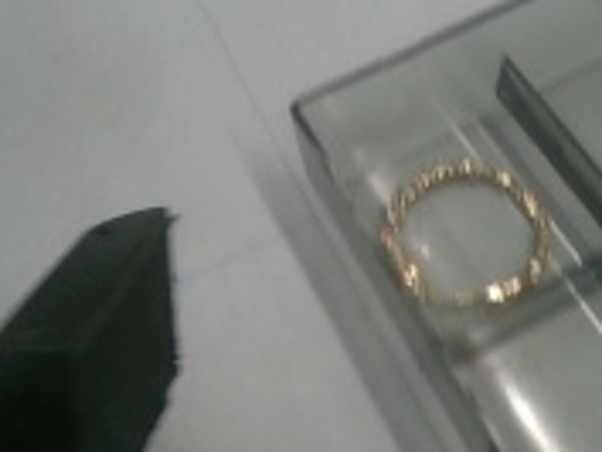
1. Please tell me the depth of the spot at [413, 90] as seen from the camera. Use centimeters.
18.9 centimeters from the camera.
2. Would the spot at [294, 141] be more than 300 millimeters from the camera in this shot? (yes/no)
No
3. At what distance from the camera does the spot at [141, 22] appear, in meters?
Depth: 0.246 meters.
